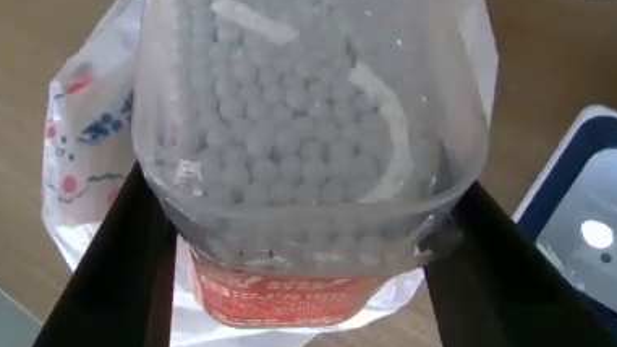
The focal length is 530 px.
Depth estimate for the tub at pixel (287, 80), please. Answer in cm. around 8.9 cm
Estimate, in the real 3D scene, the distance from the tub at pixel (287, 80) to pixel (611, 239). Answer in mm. around 224 mm
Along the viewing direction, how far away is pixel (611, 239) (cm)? around 25.7 cm
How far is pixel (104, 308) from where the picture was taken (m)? around 0.076 m
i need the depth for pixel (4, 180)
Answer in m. around 0.436 m
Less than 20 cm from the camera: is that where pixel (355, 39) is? yep
